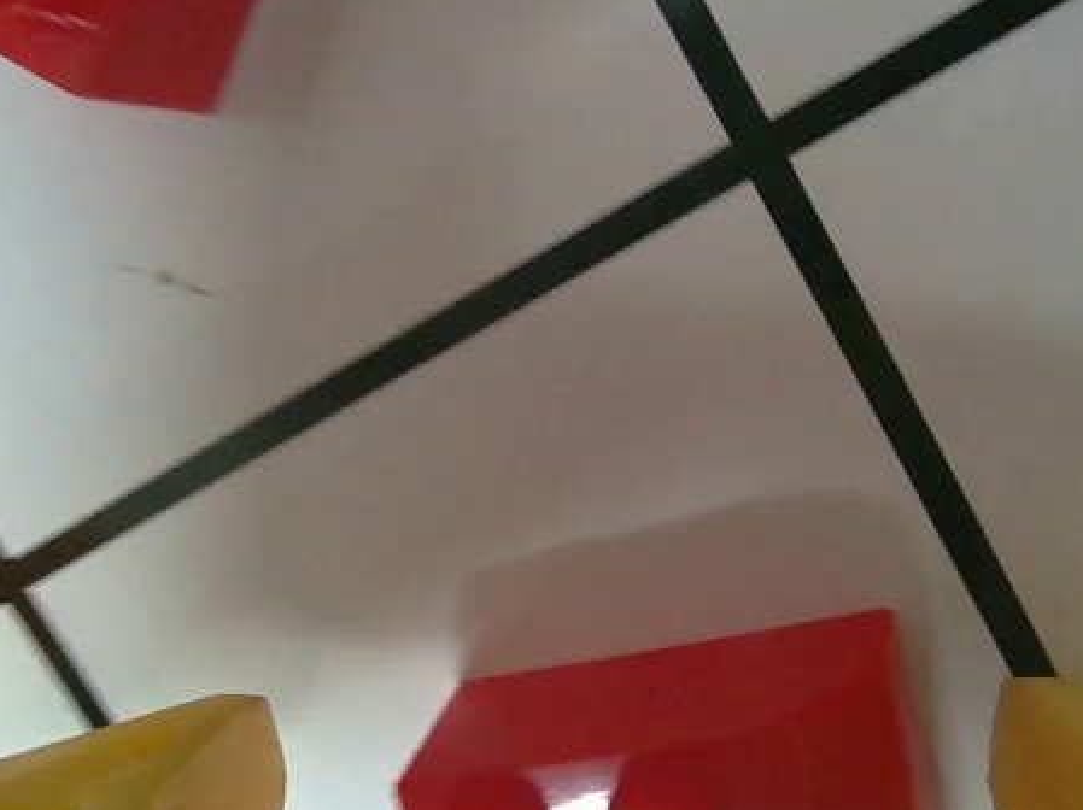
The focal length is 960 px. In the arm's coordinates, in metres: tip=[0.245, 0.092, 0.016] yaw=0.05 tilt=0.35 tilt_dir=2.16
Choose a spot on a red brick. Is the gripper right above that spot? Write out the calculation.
Red brick: pixel (683, 789)
Spot straight below the gripper: (630, 740)
Gap right in the image ≈ 0.006 m
Gap up in the image ≈ 0.000 m
Image right, in the arm's axes = (cos(yaw), sin(yaw)) = (cos(0.05), sin(0.05)) = (0.999, 0.050)
Image up, in the arm's axes = (-sin(yaw), cos(yaw)) = (-0.050, 0.999)
Move = gap right × image right + gap up × image up = 0.006 × (0.999, 0.050) + 0.000 × (-0.050, 0.999) = (0.006, 0.000) m
Goal = tip + move = (0.245, 0.092) + (0.006, 0.000) = (0.251, 0.092) m
Distance to move = √(0.006² + 0.000²) = 0.006 m
Lined up (within 0.02 m)? 0.006 < 0.02, so yes
